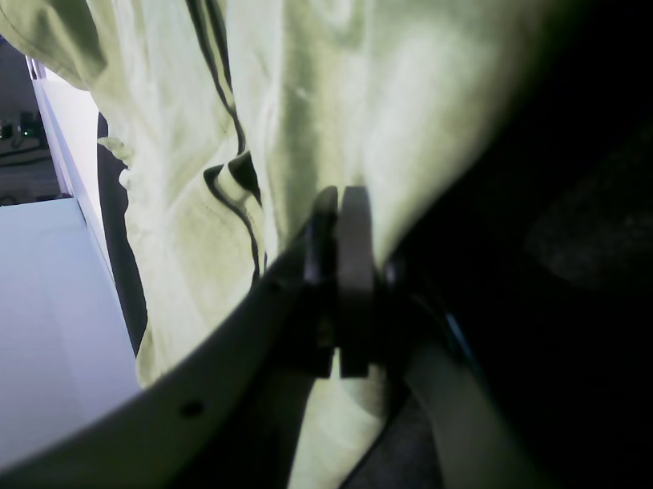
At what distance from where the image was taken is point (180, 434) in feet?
0.180

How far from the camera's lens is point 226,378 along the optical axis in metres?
0.064

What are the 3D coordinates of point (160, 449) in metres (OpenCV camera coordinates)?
(-0.019, 0.024, 0.053)

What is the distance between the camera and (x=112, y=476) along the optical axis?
5.0 cm

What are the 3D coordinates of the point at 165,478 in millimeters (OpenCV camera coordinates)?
(-17, 26, 49)

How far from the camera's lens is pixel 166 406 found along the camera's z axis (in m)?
0.060

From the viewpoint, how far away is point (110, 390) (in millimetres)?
816

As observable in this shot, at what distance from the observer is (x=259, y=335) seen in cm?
7.3

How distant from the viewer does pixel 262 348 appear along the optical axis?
0.230ft

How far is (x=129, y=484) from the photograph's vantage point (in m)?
0.049

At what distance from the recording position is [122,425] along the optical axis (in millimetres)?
58
